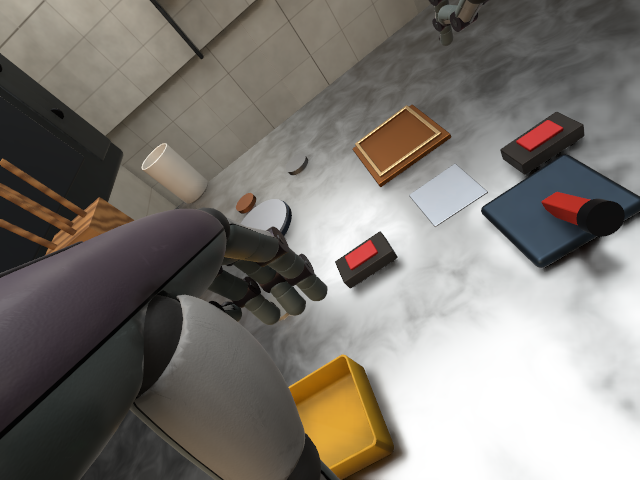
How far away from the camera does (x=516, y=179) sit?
1.667ft

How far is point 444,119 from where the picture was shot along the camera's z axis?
664 mm

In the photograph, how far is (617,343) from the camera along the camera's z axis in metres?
0.34

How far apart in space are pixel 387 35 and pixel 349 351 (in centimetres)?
307.7

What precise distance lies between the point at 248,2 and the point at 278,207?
234.9 cm

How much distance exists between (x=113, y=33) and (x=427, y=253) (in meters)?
2.80

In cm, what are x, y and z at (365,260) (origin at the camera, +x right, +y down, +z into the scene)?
(6.9, 3.1, 54.4)

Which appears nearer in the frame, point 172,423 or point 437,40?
point 172,423

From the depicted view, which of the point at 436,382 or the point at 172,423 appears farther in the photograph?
the point at 436,382

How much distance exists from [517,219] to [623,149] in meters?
0.16

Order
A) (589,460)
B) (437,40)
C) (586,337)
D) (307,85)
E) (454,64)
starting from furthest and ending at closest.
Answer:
(307,85)
(437,40)
(454,64)
(586,337)
(589,460)

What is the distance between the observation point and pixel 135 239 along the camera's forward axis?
88mm

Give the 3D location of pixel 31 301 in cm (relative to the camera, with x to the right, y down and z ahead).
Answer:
(-4.9, 1.0, 6.0)

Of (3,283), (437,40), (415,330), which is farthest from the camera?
(437,40)

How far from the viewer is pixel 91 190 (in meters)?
1.44

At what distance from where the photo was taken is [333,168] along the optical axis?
0.77 meters

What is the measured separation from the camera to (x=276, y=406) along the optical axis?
88 millimetres

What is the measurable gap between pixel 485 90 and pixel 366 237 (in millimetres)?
348

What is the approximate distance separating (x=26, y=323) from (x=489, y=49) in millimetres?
847

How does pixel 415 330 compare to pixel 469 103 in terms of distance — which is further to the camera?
pixel 469 103

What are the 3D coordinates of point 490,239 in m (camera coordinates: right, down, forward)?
(0.228, -0.001, 0.479)

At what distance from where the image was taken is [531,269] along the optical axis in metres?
0.43

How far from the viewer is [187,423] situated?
7.7 centimetres
